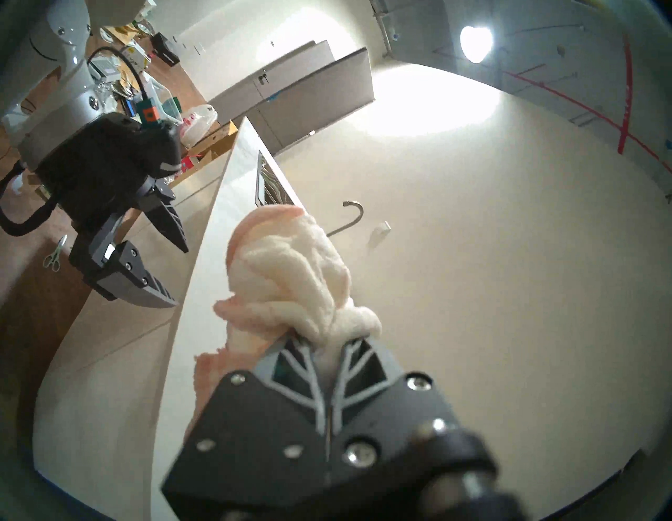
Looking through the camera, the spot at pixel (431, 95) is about 253.7cm away.
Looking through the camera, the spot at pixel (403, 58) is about 390.1cm away.
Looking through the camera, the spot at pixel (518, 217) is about 129.2cm away.
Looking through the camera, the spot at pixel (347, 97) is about 277.7cm away.
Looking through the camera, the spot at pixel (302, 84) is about 244.8cm away.
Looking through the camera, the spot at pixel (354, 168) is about 220.5cm away.
